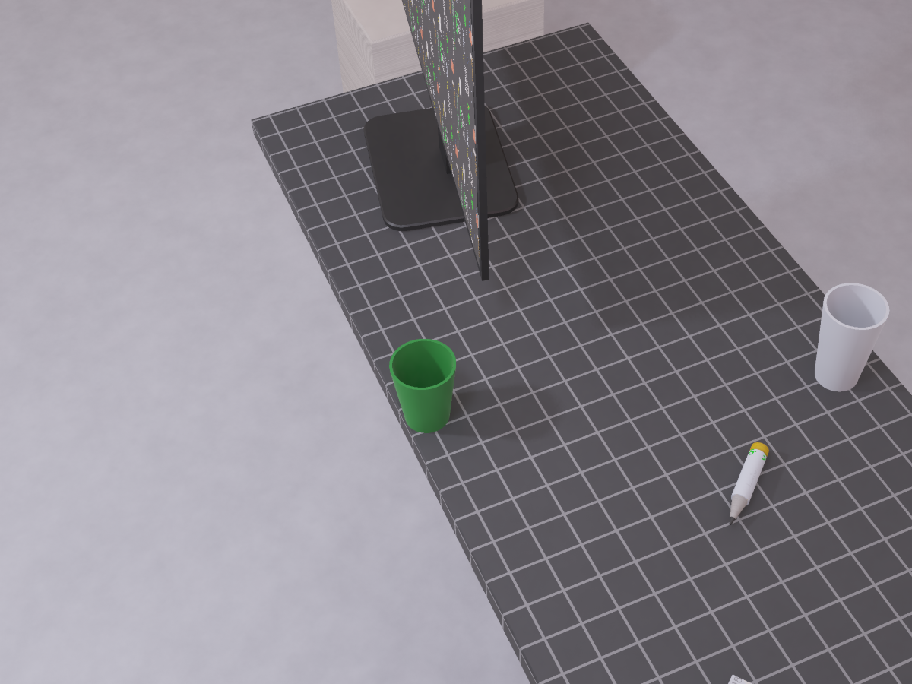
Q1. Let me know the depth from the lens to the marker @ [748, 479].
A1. 1.27 metres

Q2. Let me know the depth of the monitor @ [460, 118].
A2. 1.30 metres

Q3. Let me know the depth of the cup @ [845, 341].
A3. 1.29 metres

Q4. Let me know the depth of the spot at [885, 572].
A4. 1.21 metres

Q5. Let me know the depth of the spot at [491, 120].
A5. 1.67 metres

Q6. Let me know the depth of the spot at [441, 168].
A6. 1.61 metres

